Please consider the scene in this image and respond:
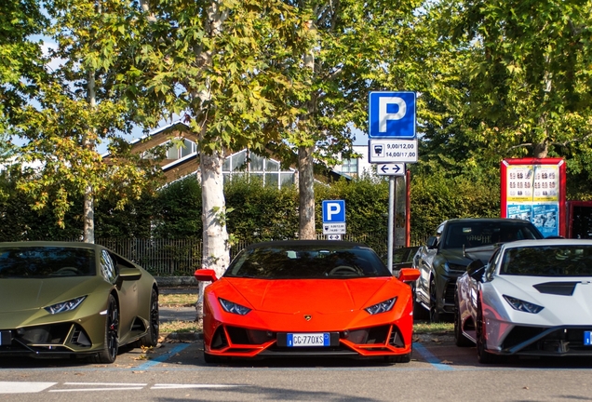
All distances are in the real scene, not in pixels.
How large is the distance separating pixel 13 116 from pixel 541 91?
1730cm

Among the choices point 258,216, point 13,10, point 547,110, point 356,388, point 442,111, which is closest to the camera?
point 356,388

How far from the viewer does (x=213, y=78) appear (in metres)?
14.0

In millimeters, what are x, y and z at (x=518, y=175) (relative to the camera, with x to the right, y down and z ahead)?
(4607, -531, 20312)

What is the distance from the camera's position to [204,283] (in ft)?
50.5

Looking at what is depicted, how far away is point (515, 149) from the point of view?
31.0 m

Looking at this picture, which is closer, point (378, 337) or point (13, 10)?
point (378, 337)

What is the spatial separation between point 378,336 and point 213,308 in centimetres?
168

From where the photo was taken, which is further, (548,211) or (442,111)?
(442,111)

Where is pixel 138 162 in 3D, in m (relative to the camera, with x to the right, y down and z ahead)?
(-5.06, -1.24, 31.42)

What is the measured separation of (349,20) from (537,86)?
12.4 meters

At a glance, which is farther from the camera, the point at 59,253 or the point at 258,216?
the point at 258,216

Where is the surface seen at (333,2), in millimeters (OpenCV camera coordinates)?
(1140, -6012, 29609)

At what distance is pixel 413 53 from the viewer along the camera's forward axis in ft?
93.2

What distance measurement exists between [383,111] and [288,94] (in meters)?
2.66

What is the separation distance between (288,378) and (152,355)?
2936 mm

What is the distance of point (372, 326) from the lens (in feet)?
31.2

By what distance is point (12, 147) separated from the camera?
29.4 metres

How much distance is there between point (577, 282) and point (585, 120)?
21.1 meters

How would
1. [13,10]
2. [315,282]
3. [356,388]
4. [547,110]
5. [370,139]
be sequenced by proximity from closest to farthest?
[356,388], [315,282], [370,139], [547,110], [13,10]

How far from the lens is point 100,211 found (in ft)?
114

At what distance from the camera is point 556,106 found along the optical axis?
56.3ft

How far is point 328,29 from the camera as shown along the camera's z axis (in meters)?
30.1
